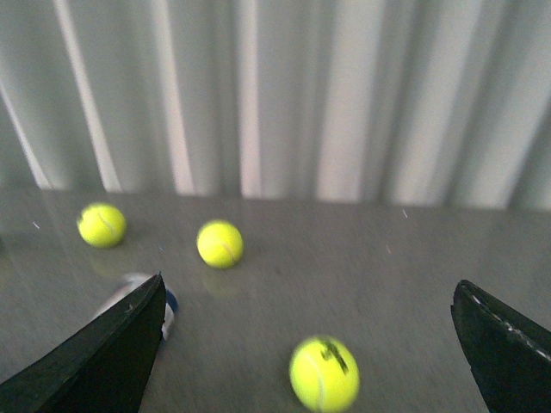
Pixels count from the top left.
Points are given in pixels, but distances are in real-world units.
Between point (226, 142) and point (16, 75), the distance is 38.7 centimetres.
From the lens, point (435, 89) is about 61.6 centimetres away.
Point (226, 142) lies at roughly 68.8 centimetres from the camera.
